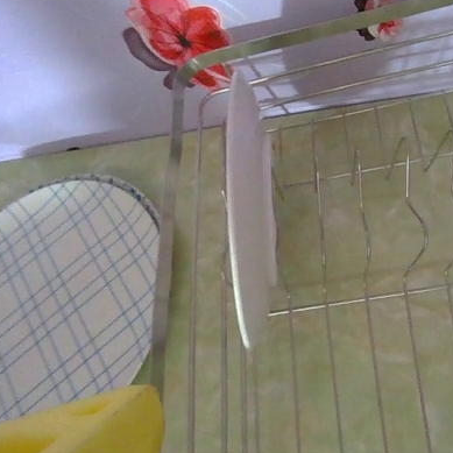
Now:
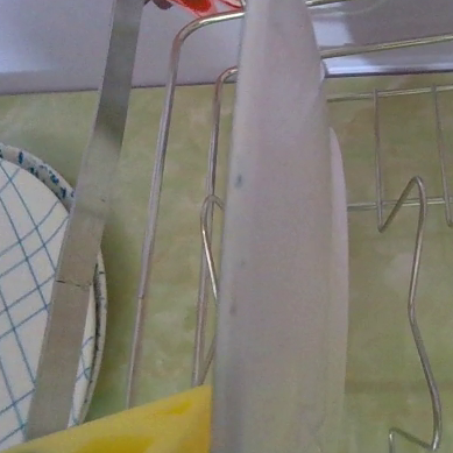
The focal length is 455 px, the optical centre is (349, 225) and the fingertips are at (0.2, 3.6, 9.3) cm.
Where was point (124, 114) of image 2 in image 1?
[183, 143]
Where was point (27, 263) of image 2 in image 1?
[122, 239]
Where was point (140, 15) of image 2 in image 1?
[183, 93]
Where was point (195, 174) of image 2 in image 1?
[213, 179]
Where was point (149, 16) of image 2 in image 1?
[187, 93]
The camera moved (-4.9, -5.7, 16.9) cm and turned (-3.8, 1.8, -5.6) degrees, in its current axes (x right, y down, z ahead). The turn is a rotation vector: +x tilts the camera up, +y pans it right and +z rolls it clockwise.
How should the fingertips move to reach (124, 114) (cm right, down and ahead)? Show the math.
Same point in image 1: (183, 143)
Lens distortion: small
Without the rotation = (183, 143) rotated by (3.8, -1.8, 5.6) degrees = (174, 93)
Disparity in x = 174 - 124 = 50 px
Pixels from centre = 174 - 349 = -175 px
Depth = (focal length * move right - pixels from centre * move ahead) / disparity = (455 * (-4.9) - (-175) * 16.9) / 50 = (-2229.5 - (-2957.5)) / 50 = 728 / 50 = 14.6 cm
Right of the camera = (x - centre x) * depth / focal length = (124 - 349) * 14.6 / 455 = -7.2 cm
Down from the camera = (y - centre y) * depth / focal length = (114 - 225) * 14.6 / 455 = -3.6 cm
From the fingertips = (right, down, depth) - fingertips = (-7.2, -3.6, 14.6) - (0.2, 3.6, 9.3) = (-7.4, -7.2, 5.3) cm
Between the fingers? no
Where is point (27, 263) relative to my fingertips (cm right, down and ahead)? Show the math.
Same point in image 1: (122, 239)
Lens distortion: small
Without the rotation = (122, 239) rotated by (3.8, -1.8, 5.6) degrees = (105, 185)
Disparity in x = 105 - 27 = 78 px
Pixels from centre = 105 - 349 = -244 px
Depth = (focal length * move right - pixels from centre * move ahead) / disparity = (455 * (-4.9) - (-244) * 16.9) / 78 = (-2229.5 - (-4123.6)) / 78 = 1894.1 / 78 = 24.3 cm
Right of the camera: about -17.5 cm
Down from the camera: about 2.1 cm
From the fingertips = (right, down, depth) - fingertips = (-17.5, 2.1, 24.3) - (0.2, 3.6, 9.3) = (-17.7, -1.5, 15.0) cm
Between the fingers? no
